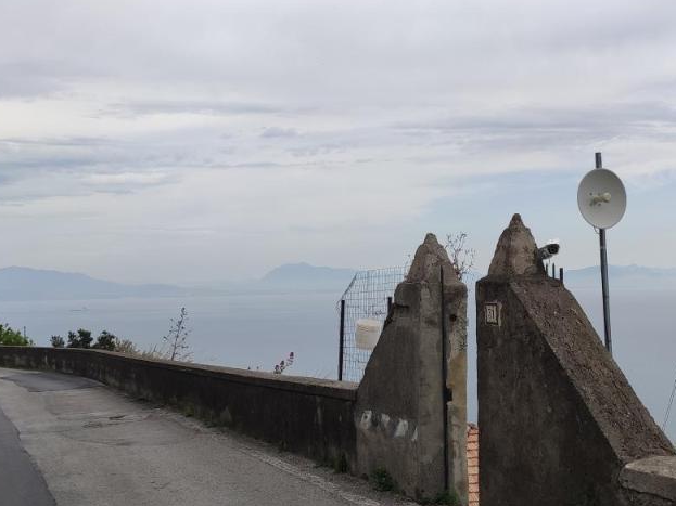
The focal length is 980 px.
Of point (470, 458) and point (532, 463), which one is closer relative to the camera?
point (532, 463)

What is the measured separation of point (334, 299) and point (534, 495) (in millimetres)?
5895

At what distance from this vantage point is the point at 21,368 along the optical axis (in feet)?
109

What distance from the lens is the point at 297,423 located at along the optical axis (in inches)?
451

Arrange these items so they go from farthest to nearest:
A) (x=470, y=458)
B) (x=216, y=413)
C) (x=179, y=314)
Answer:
(x=179, y=314)
(x=216, y=413)
(x=470, y=458)

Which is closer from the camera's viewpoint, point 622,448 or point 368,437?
point 622,448

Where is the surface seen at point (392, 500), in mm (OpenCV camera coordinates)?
(483, 2195, 8678)

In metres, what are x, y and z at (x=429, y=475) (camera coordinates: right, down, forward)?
(0.79, 1.91, 8.41)

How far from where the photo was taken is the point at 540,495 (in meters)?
6.58

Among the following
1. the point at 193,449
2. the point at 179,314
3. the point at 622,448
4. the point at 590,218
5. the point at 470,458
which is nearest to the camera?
the point at 622,448

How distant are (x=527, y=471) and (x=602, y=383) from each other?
878mm

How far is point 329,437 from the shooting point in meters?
10.5

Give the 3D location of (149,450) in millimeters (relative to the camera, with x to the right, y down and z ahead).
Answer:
(-2389, 2505, 12480)

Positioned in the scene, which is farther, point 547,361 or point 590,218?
point 590,218

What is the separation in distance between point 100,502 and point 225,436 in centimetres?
444

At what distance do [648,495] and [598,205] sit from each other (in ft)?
11.0

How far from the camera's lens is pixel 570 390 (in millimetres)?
6195

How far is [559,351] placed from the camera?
250 inches

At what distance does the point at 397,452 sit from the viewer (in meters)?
8.89

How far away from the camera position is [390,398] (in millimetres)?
9050

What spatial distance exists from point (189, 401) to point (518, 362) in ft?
34.5

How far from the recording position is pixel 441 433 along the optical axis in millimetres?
8444

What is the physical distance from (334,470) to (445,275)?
2.75m
